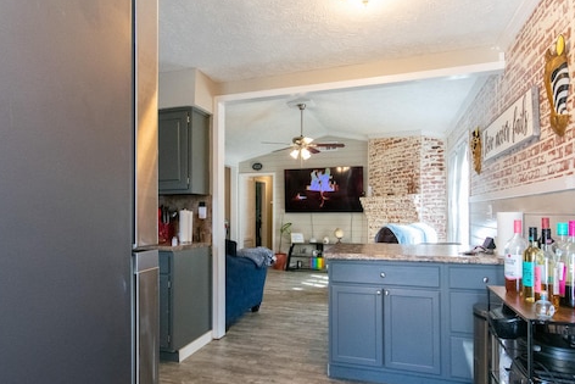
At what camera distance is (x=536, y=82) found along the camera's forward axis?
2371mm

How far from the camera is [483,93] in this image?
3741 millimetres

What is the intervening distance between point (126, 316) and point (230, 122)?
215 inches

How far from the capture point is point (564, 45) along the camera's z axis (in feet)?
6.41

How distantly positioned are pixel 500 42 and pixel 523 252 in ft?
6.15

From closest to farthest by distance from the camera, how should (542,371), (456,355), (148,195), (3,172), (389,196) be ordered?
(3,172)
(148,195)
(542,371)
(456,355)
(389,196)

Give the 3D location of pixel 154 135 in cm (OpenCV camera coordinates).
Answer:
(-35, -14, 92)

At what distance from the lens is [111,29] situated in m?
0.76

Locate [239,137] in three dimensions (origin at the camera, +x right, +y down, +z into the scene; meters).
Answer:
(-0.95, -1.06, 6.98)

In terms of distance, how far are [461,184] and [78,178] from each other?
566 centimetres

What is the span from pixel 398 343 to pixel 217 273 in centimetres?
182

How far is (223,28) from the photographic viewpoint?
2.69 m

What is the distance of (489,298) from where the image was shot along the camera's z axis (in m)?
2.17

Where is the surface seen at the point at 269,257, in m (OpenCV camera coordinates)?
(-0.24, 0.87, 4.76)

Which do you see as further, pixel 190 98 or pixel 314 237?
pixel 314 237

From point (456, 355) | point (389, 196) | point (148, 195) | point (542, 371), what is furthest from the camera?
point (389, 196)

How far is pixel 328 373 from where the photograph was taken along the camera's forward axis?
2793 millimetres

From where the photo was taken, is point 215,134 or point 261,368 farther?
point 215,134

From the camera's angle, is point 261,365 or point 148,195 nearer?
point 148,195

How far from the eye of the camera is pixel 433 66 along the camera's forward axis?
3166 mm

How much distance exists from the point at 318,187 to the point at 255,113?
2737 millimetres

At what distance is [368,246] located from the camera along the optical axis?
10.9ft

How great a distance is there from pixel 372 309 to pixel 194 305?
1.61 meters
